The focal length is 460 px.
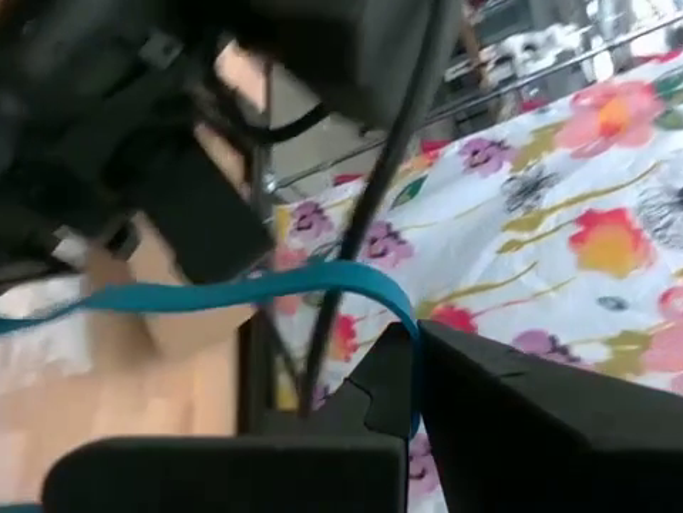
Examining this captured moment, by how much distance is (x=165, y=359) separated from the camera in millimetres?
397

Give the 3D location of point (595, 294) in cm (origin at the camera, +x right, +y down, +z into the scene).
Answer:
(61.5, 9.1, 107.5)

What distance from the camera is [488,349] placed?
0.079m

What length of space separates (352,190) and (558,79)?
1.839 meters

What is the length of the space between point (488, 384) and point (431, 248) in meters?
1.276

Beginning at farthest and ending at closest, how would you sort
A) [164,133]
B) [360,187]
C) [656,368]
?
1. [360,187]
2. [656,368]
3. [164,133]

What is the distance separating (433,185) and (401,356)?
1.358 meters

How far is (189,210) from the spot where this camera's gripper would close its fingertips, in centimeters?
9.3

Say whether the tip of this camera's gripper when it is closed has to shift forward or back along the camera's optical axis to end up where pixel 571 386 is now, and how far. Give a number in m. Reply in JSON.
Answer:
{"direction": "back", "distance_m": 0.049}

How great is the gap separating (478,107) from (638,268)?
202.2cm

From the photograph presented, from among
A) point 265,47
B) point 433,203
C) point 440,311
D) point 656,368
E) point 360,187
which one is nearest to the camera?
point 265,47

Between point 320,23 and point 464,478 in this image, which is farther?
point 320,23

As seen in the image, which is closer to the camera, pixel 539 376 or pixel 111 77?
pixel 539 376

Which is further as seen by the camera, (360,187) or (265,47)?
(360,187)

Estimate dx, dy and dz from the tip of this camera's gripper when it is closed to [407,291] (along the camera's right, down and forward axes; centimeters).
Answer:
(17.4, 8.0, 119.8)

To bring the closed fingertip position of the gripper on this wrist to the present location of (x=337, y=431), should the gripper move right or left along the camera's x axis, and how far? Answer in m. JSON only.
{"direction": "left", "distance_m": 0.017}

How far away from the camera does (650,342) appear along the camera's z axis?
0.988 m

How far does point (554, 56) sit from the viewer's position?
2.860 metres

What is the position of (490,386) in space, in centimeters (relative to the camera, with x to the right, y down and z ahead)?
(2.1, 1.8, 6.4)

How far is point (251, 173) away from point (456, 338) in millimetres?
529

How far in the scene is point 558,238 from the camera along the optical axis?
1160mm

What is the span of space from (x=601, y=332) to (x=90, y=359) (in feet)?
3.485

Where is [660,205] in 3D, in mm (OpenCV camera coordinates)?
(781, -124, 1074)

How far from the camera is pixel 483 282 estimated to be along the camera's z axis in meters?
1.211

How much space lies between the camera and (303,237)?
157.3 cm

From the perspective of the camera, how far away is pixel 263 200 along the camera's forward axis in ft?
1.880

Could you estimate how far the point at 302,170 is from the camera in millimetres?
1793
